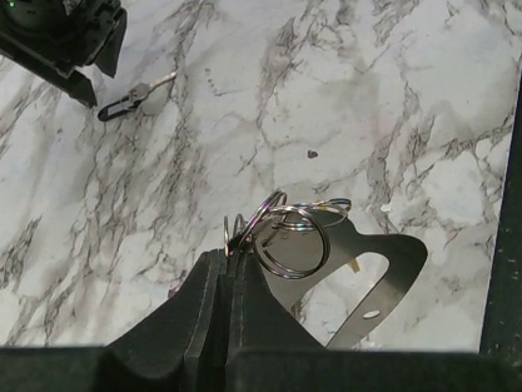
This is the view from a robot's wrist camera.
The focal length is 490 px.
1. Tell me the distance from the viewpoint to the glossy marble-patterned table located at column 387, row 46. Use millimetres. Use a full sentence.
The z-distance from the camera to the glossy marble-patterned table located at column 387, row 46 is 425 millimetres.
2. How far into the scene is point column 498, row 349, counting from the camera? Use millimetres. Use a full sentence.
Point column 498, row 349 sits 283 millimetres from the camera.
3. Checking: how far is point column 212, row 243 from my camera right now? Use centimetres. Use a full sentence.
The distance between the lens and point column 212, row 243 is 37.6 centimetres.
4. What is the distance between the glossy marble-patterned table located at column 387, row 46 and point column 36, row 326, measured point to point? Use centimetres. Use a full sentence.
As the crow flies, the glossy marble-patterned table located at column 387, row 46 to point column 36, row 326 is 37.2 centimetres.
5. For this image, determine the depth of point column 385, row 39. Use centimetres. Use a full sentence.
The camera sees point column 385, row 39 at a depth of 43.1 centimetres.
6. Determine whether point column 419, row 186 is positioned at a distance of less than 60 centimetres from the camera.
Yes
